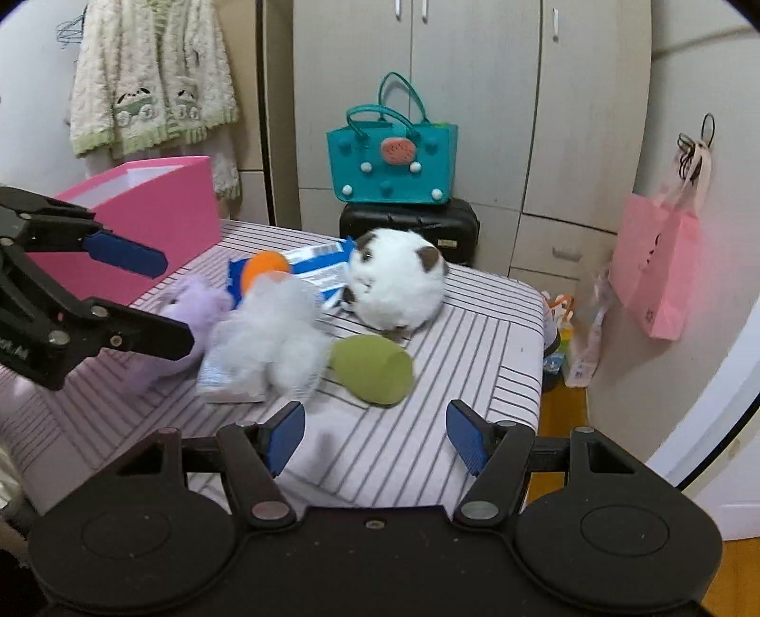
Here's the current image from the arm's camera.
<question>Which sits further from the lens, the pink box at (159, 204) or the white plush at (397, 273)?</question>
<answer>The pink box.</answer>
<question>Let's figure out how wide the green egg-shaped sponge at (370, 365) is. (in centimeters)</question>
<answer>4.9cm.</answer>
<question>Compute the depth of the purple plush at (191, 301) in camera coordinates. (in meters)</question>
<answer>0.203m.</answer>
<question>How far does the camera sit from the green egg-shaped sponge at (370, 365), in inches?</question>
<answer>7.7in.</answer>
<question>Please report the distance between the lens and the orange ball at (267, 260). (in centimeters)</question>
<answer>25.9cm.</answer>
